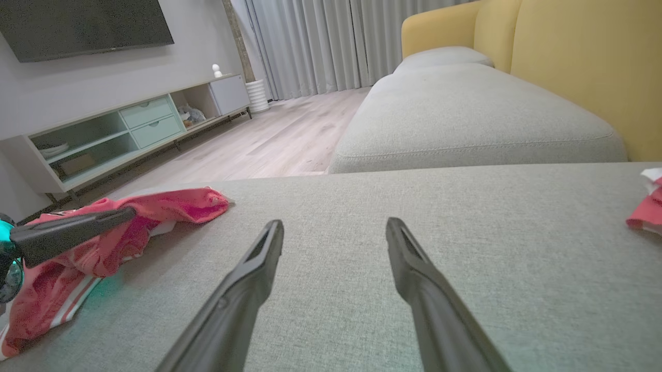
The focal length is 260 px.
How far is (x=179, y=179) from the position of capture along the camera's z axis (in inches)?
64.86

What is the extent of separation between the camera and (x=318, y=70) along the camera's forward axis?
342.5 cm

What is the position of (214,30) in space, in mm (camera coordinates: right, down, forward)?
(-1284, -1953, 2737)

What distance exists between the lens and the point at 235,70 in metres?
3.05

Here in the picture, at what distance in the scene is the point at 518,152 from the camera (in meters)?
0.45

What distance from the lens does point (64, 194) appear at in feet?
5.38

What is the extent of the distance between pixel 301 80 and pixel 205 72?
1.33m

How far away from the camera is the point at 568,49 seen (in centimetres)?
65.9

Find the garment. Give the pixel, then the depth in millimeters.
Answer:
(170,206), 286 millimeters

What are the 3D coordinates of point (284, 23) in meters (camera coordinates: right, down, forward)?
(-0.604, -2.369, 3.219)

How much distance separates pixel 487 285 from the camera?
16.3cm

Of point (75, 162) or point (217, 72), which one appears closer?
point (75, 162)

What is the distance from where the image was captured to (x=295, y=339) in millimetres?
160

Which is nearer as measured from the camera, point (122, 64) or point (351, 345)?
point (351, 345)

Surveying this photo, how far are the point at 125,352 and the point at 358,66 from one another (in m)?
3.68

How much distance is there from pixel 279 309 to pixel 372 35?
11.844 feet

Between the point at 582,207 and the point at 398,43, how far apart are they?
3.46 meters

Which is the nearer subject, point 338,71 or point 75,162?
point 75,162
